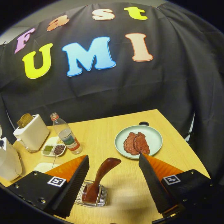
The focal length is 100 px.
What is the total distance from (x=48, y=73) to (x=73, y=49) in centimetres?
27.1

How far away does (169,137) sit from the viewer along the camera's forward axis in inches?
15.38

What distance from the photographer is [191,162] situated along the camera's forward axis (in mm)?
234

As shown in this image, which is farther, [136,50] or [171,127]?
[136,50]

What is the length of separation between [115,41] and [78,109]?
2.076ft

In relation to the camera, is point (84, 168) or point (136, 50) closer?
point (84, 168)

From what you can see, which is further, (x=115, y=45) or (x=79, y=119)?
(x=79, y=119)

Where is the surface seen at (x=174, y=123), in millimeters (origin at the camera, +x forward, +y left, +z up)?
(768, -558, -116)

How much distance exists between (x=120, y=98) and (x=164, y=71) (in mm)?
421

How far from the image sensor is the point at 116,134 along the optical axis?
0.496 meters

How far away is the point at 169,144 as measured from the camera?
13.96 inches

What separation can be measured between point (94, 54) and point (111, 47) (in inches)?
5.17

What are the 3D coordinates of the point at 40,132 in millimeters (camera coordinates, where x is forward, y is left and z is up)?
(499, 448, -143)

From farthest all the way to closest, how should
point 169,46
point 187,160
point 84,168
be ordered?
1. point 169,46
2. point 187,160
3. point 84,168

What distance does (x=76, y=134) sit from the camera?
0.555 metres

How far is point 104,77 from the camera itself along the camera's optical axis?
0.640 meters

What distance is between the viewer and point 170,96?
695 millimetres

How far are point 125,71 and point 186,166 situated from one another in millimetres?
683

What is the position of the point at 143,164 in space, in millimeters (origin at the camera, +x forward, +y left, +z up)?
(118, -44, -83)

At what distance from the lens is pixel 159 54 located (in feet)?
1.890

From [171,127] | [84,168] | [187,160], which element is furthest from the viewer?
[171,127]

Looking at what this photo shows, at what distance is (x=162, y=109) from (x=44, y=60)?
3.432 feet

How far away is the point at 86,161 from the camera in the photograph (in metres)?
0.127
